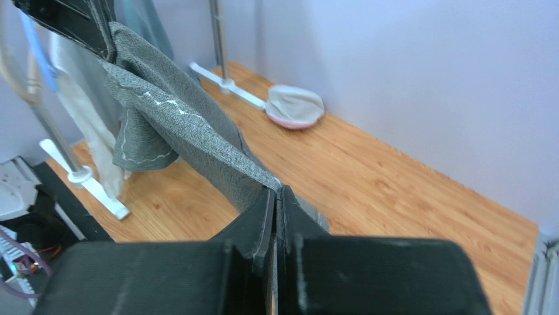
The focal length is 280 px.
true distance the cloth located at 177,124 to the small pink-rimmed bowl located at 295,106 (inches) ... 28.0
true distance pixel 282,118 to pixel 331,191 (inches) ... 10.3
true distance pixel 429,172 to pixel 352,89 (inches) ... 12.9
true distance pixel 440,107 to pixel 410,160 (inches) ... 7.4
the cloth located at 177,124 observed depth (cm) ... 17.4
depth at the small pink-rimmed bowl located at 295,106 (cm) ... 86.1
